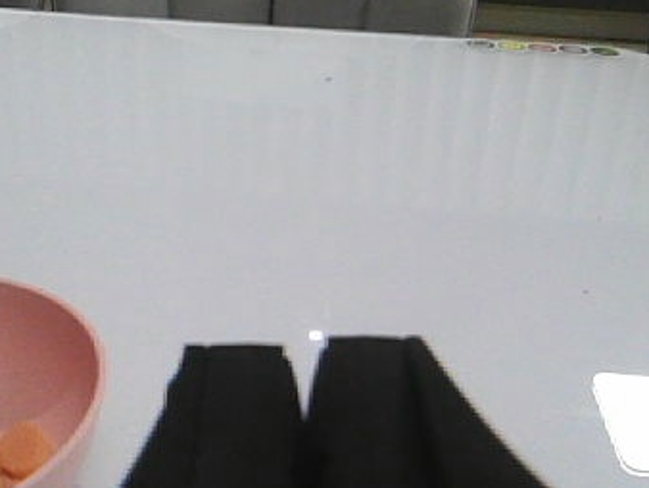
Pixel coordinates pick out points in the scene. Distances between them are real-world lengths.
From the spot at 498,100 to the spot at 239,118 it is 21 cm.
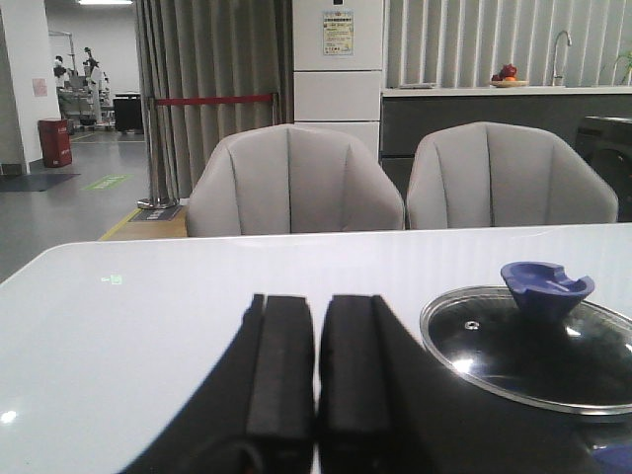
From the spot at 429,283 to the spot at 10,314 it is 53 cm.
